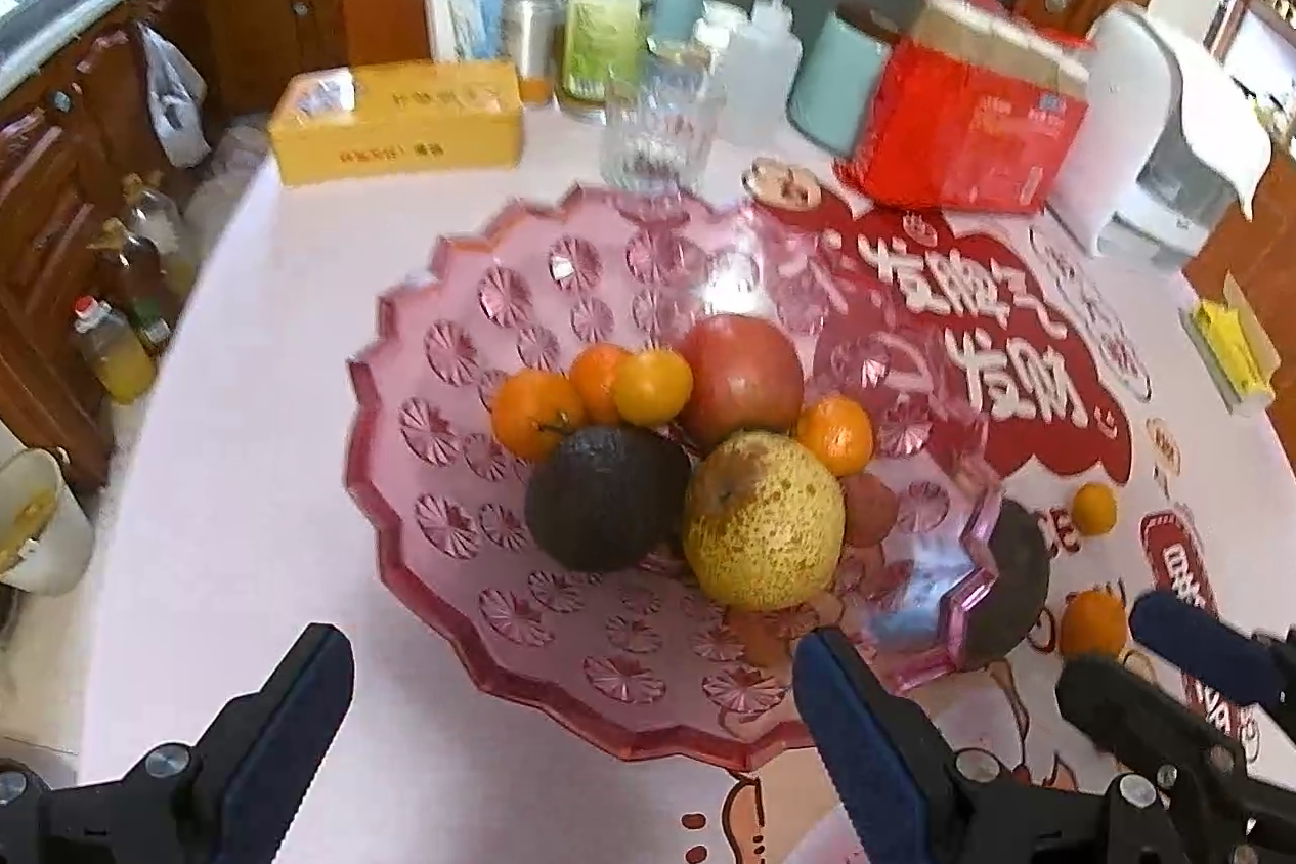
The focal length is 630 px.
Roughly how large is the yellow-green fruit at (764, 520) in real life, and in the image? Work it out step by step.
True size: about 6.9 cm
Edge pixels: (764, 432), (764, 610)
Apparent size = 610 - 432 = 178 px
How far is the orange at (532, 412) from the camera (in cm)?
26.7
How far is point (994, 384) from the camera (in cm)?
36.0
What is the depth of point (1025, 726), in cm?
24.0
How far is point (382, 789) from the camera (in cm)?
21.6
